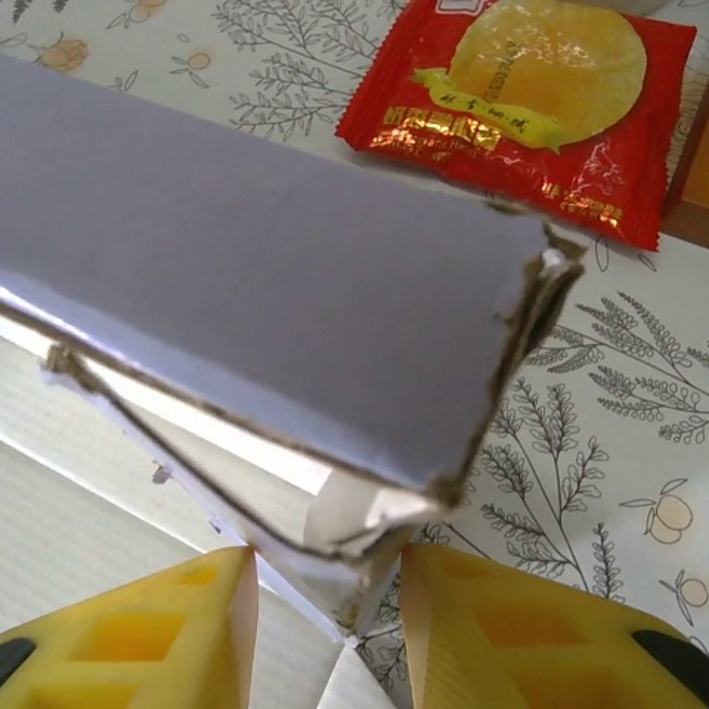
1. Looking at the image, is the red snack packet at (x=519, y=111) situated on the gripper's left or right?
To center on the red snack packet at (x=519, y=111), the arm must translate right.
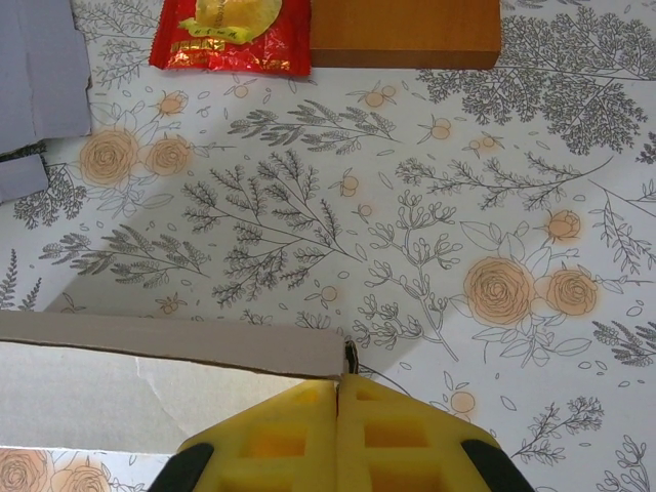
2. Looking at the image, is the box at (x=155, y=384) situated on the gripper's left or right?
To center on the box at (x=155, y=384), the arm must translate left.
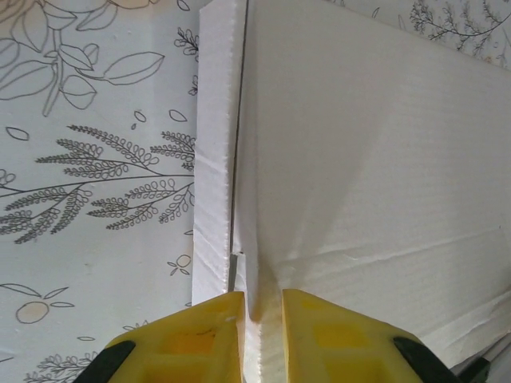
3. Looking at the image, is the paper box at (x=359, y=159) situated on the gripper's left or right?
To center on the paper box at (x=359, y=159), the arm must translate right.
